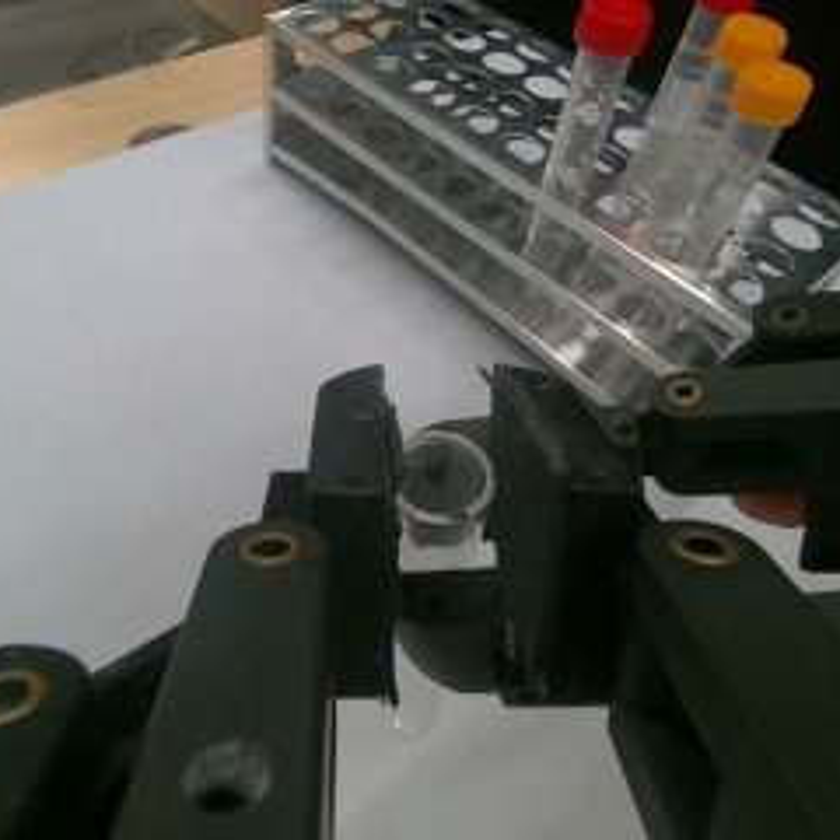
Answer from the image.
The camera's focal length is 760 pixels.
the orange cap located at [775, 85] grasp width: 2 cm.
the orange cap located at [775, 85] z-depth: 23 cm.
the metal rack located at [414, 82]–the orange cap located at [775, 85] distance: 14 cm.
